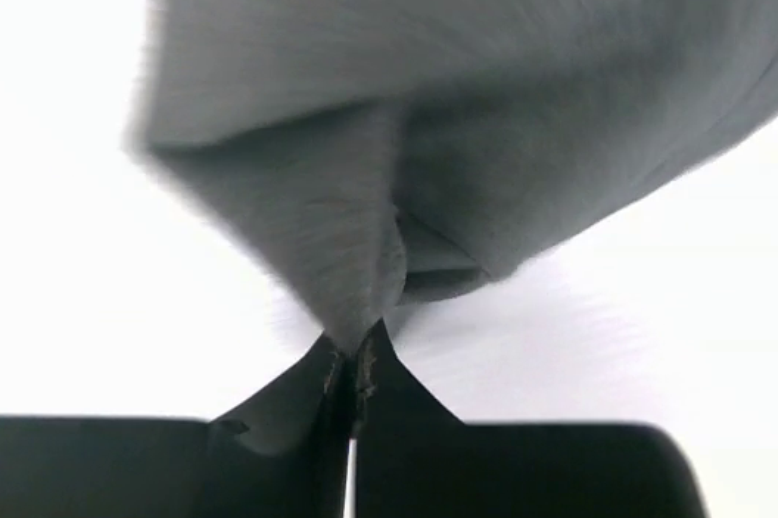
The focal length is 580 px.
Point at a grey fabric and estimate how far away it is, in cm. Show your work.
Position in the image: (413, 87)
Opposite edges: (146, 119), (766, 119)
Span in pixels = 766 - 146 = 620 px
Physical span ≈ 18.9 cm
Depth = focal length * physical span / span in pixels = 580 * 18.9 / 620 = 17.7 cm
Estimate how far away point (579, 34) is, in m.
0.167
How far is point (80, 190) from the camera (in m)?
0.166
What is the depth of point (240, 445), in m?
0.040
